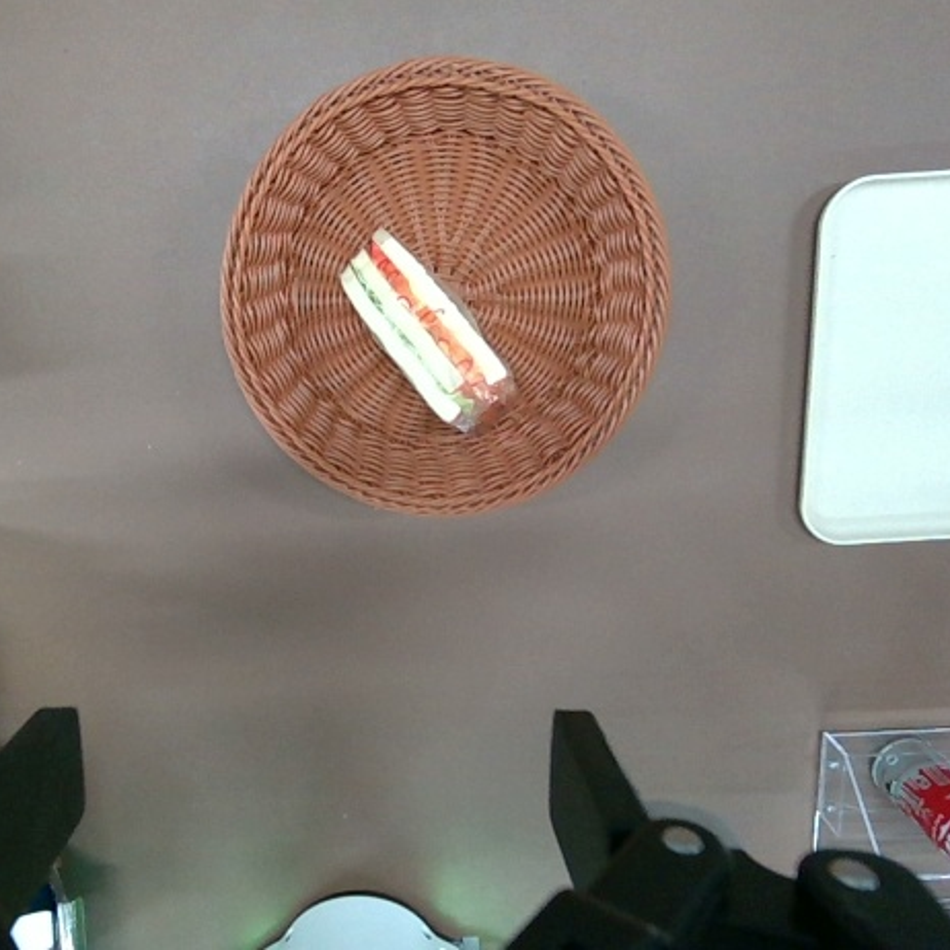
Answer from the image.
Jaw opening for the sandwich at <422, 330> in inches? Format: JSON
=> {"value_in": 2.1}
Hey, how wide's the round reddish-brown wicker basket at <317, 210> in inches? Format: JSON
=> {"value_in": 11.5}
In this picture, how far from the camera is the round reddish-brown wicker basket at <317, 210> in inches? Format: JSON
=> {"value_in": 21.7}
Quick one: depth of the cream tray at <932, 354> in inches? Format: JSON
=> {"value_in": 22.6}
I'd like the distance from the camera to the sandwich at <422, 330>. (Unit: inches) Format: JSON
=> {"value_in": 19.2}
